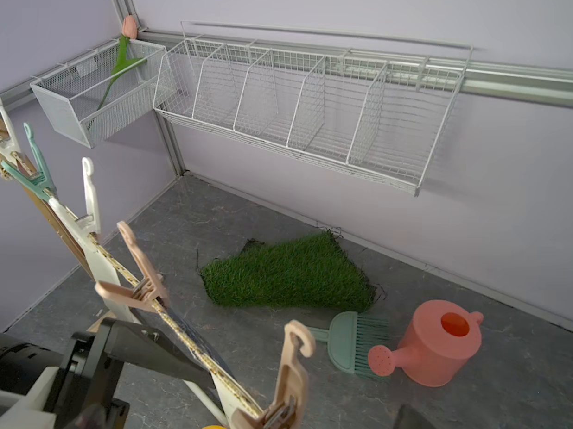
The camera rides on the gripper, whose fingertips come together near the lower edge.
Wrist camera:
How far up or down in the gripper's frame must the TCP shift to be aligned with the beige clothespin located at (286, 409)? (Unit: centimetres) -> down by 2.8 cm
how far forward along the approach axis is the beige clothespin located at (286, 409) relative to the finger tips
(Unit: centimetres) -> 2.7 cm
